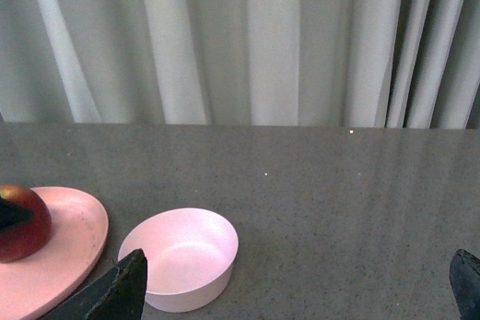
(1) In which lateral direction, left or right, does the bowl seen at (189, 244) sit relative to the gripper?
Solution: I'm going with left.
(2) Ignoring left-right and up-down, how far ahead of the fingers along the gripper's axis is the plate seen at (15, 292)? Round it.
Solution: About 0.19 metres.
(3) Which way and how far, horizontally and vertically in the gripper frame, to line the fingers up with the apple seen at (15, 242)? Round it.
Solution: You'd move 0.29 metres to the left and 0.20 metres down.
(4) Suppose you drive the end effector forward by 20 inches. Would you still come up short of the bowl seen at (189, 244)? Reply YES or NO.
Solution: NO.
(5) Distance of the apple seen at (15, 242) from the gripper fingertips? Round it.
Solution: About 0.42 metres from the apple seen at (15, 242).
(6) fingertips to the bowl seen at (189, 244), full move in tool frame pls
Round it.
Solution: In the end effector's own frame, reaching the bowl seen at (189, 244) takes a move of 0.10 metres to the left, 0.22 metres down and 0.26 metres forward.
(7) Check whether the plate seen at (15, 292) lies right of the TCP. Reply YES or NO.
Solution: NO.
